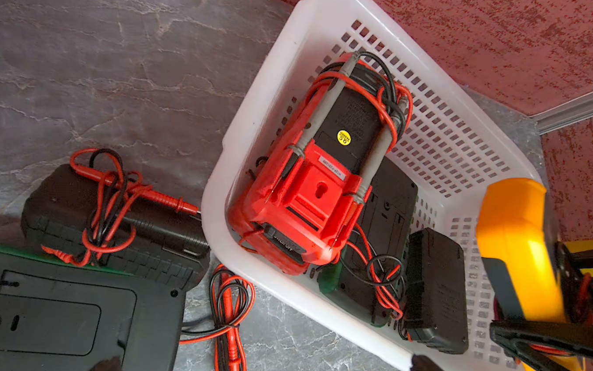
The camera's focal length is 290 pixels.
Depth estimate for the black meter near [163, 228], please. Around 18.7 centimetres.
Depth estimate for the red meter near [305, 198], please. Around 21.2 centimetres.
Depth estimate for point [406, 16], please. Around 45.3 centimetres.
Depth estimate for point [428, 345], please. Around 31.8 centimetres.
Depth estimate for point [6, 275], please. Around 16.1 centimetres.
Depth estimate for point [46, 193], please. Around 16.6 centimetres.
